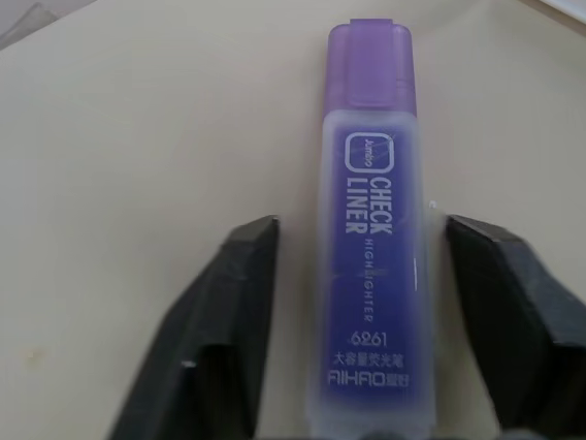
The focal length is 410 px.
Q: How wide is the cap, so I know how far to open the claw?
A: 1.0 inches wide.
Q: Which has the lower depth value, the cap or the purple marker?
A: Should be the purple marker.
